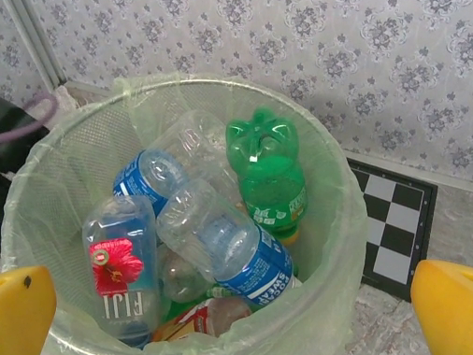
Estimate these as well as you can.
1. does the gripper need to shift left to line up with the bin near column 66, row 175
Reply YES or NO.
YES
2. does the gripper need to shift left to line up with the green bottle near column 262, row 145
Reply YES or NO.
NO
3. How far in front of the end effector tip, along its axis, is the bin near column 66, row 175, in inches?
8.8
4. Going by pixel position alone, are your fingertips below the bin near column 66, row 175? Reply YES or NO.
YES
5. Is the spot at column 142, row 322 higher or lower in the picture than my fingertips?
lower
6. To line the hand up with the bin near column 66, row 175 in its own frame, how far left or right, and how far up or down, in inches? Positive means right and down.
[-5.9, 3.9]
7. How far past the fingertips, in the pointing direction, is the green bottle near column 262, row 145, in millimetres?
190
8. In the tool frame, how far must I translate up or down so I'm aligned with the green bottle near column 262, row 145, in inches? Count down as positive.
2.0
